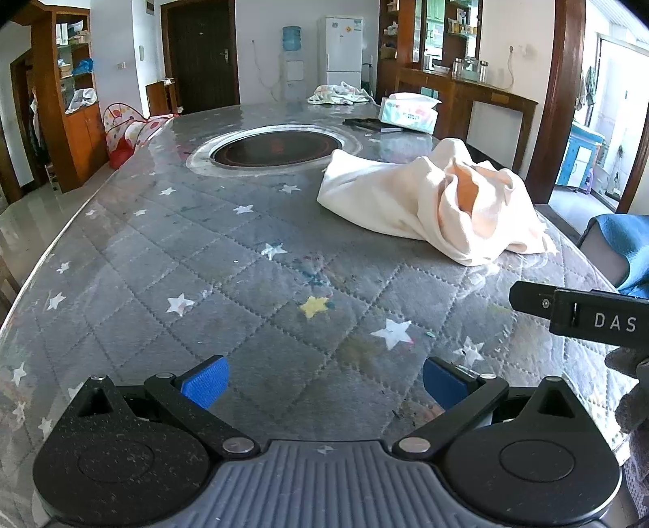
**Quick one: the grey star-quilted table located at <244, 284> or the tissue box located at <410, 113>, which is farther out from the camera?**
tissue box

**Is the round dark hotplate located at <275, 147> nearer the camera than the crumpled cream-coloured garment located at <434, 202>, or is it the reverse?**
crumpled cream-coloured garment

**Compute the depth difference, the point at <234, 164> minus the point at <159, 384>. Report lengths in millimeters.**
351

